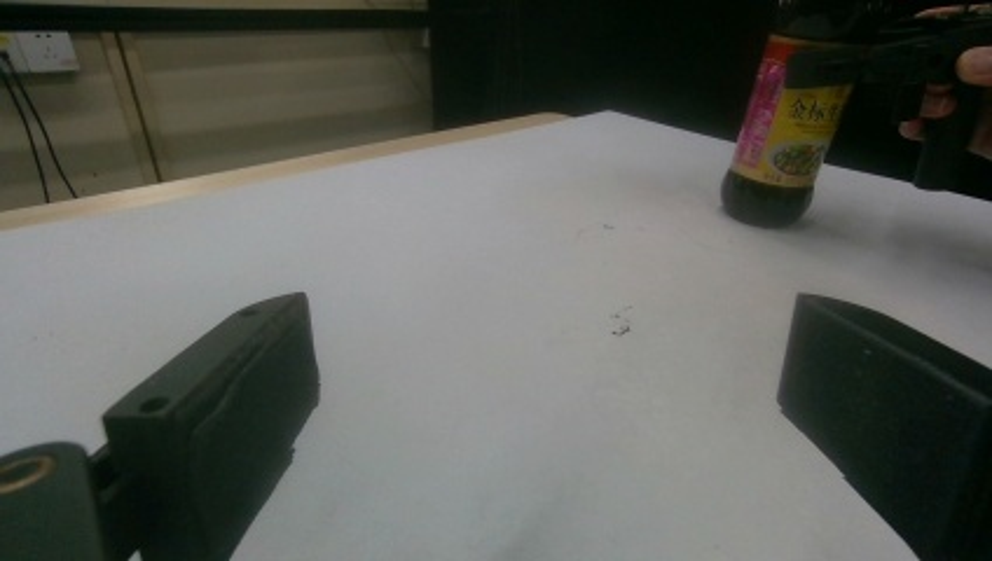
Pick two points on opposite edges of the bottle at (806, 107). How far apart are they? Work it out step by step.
Physical size: about 6.0 cm
Opposite edges: (755, 86), (839, 121)
Size in pixels = sqrt((839 - 755)^2 + (121 - 86)^2) = 91 px
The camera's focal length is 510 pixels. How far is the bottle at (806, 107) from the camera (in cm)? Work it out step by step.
Depth = focal length * physical size / size in pixels = 510 * 6.0 / 91 = 33.6 cm
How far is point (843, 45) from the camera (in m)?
0.315
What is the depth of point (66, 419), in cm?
19.1
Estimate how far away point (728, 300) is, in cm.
29.6
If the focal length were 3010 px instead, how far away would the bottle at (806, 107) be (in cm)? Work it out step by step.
Depth = focal length * physical size / size in pixels = 3010 * 6.0 / 91 = 198.5 cm
